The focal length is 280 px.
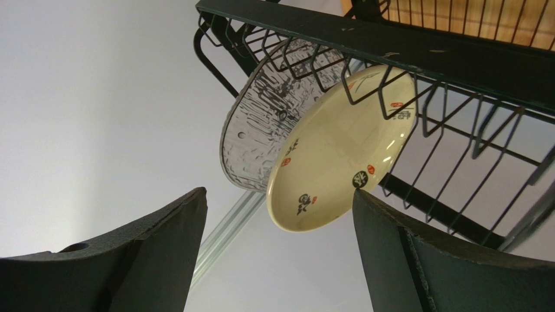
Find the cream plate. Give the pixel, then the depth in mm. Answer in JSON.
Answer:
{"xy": [338, 156], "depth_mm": 233}

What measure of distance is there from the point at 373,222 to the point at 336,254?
396 millimetres

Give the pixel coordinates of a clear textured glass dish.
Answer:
(260, 136)

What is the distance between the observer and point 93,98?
30.3 centimetres

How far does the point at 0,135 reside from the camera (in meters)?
0.268

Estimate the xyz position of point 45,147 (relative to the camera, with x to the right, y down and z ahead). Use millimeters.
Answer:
(-252, -12, 297)

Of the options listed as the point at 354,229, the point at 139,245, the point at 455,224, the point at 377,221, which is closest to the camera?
the point at 139,245

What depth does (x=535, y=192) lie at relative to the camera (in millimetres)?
404

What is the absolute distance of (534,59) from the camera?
99mm

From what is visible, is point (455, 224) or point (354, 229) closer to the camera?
point (455, 224)

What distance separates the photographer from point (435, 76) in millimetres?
110

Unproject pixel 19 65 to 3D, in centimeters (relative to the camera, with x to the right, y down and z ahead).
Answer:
(-23.7, -8.4, 25.3)

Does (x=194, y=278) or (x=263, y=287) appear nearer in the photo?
(x=263, y=287)

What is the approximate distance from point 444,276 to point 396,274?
29mm

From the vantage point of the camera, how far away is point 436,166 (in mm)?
474

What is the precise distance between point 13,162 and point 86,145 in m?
0.064

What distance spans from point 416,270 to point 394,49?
3.63 inches

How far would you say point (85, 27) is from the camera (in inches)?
10.59

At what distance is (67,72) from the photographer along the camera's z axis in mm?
277
